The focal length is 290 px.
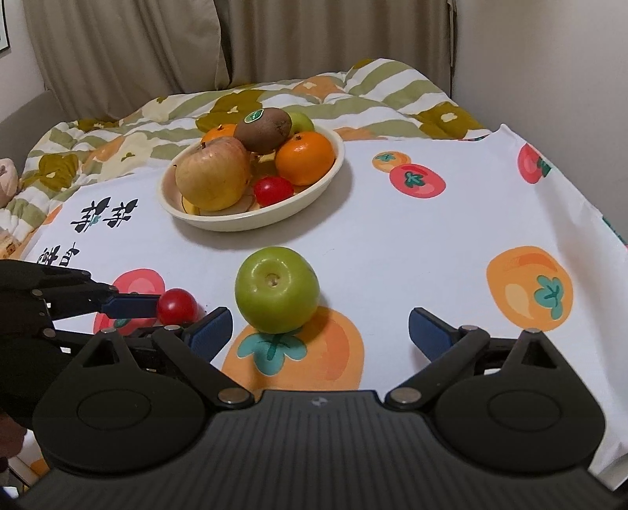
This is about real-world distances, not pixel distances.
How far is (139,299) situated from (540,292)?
0.992 feet

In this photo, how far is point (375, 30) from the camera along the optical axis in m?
1.051

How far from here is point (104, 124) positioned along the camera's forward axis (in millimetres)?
1178

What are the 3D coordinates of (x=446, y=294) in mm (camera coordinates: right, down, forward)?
(93, 39, 195)

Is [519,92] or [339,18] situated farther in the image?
[339,18]

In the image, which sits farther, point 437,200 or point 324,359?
point 437,200

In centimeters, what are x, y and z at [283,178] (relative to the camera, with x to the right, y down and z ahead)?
(-3.1, -5.8, 26.4)

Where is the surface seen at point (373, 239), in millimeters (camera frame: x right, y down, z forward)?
(46, -2, 239)

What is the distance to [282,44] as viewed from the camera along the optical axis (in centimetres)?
108.9

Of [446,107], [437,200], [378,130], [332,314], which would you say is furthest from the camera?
[446,107]

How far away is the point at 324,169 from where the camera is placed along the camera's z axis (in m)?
0.267

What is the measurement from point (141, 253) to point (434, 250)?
270 mm

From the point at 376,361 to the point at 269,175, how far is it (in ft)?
0.671

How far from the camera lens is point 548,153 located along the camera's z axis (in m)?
0.655

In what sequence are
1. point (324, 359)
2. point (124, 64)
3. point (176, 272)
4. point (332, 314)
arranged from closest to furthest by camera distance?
1. point (324, 359)
2. point (332, 314)
3. point (176, 272)
4. point (124, 64)

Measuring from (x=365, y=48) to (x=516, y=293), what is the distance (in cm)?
131.6

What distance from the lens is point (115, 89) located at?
113.0 cm

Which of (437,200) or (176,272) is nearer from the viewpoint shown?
(176,272)

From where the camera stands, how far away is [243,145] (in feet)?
0.864

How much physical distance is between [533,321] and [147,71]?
1.570m

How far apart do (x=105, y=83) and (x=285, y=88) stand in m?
1.018

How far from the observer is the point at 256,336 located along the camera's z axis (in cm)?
18.6

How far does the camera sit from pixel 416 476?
0.112 feet
